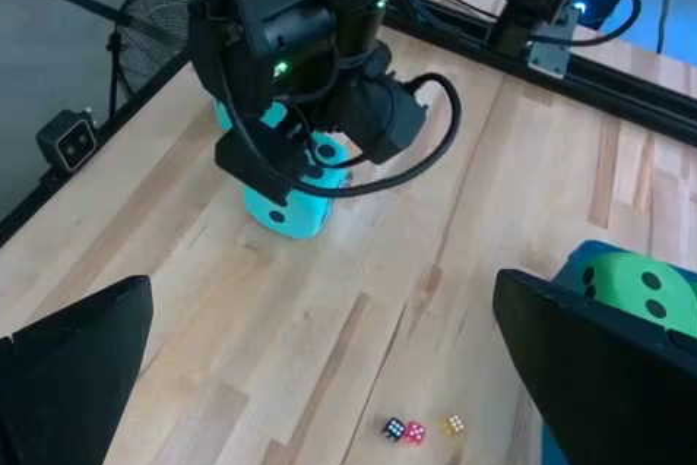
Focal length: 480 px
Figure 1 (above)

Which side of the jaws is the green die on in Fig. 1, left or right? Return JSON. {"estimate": "right"}
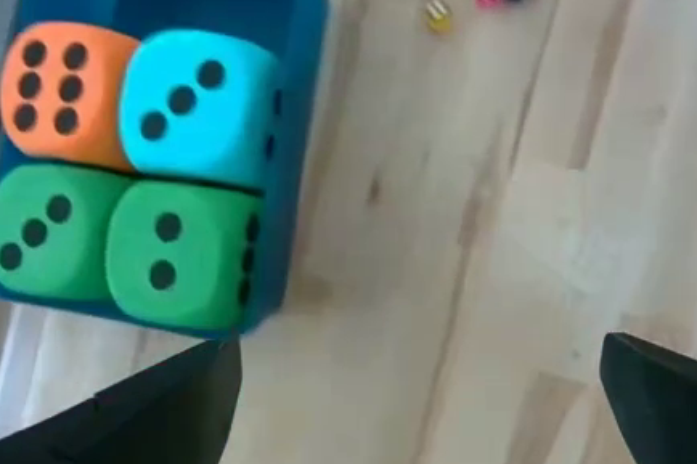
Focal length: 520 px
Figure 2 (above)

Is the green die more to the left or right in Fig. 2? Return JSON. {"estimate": "left"}
